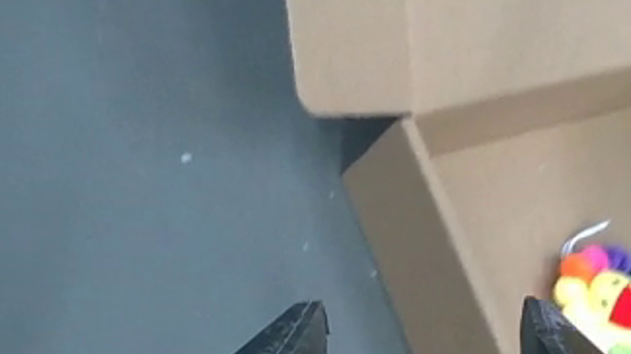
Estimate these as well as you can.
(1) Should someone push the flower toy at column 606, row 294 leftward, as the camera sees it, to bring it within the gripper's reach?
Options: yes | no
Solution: yes
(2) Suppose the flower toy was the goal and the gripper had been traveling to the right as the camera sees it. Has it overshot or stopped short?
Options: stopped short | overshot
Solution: stopped short
